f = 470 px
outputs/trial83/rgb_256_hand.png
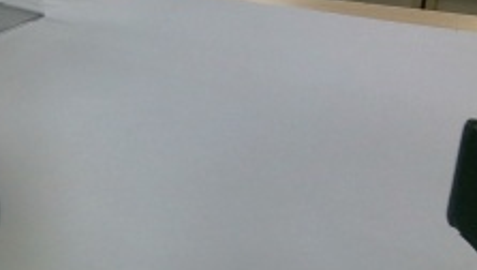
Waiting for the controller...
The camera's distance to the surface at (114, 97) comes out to 32.0 centimeters.
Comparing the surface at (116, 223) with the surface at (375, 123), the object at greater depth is the surface at (375, 123).
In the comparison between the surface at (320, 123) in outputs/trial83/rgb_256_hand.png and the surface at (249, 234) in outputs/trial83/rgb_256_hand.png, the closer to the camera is the surface at (249, 234) in outputs/trial83/rgb_256_hand.png.
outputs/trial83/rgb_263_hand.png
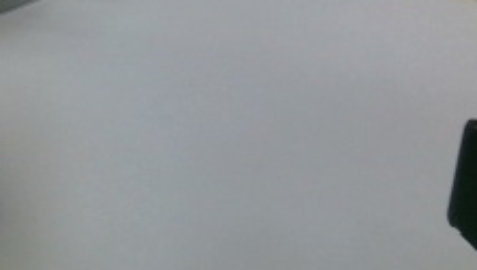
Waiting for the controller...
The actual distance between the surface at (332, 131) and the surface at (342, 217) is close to 6.1 centimeters.
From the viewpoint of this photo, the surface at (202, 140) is 24.7 centimeters away.
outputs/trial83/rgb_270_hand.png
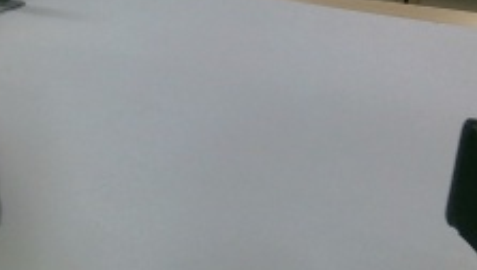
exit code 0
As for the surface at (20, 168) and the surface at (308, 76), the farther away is the surface at (308, 76).
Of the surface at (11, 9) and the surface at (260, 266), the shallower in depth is the surface at (260, 266).
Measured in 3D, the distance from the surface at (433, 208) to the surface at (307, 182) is 5.6 centimeters.
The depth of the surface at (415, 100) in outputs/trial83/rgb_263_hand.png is 27.5 centimeters.
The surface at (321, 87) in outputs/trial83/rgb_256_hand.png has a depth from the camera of 32.9 centimeters.
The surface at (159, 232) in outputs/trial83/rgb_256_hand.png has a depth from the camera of 21.4 centimeters.
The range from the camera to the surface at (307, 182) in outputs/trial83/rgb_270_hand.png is 23.4 centimeters.
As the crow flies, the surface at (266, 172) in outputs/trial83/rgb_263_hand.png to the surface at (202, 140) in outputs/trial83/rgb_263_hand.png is 4.1 centimeters.
